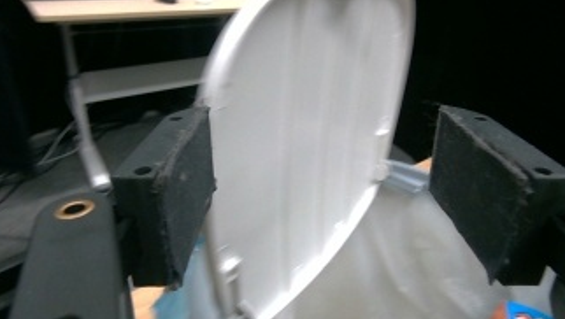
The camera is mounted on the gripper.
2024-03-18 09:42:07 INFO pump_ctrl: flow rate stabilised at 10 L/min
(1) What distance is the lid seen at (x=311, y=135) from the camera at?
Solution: 0.17 m
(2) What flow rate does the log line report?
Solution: 10 L/min
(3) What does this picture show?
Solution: A close view from between two dark gripper jaws shows a white, rounded panel standing upright like an open lid, with a table in the background.
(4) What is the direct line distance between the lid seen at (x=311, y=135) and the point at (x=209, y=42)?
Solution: 2.07 m
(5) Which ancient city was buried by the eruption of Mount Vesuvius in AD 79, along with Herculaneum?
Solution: Pompeii
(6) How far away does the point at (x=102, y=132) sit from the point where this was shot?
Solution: 2.03 m
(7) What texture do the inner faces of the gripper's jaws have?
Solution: Rough and worn
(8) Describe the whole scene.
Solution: Two dark, worn gripper jaws frame a white panel with rounded corners that stands raised above a greyish surface. Behind it, a table with a light wooden top and pale metal legs stands against a very dark background. The image is somewhat blurry, and a bit of something blue and orange shows at the lower right.
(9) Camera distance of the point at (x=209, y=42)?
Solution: 2.10 m
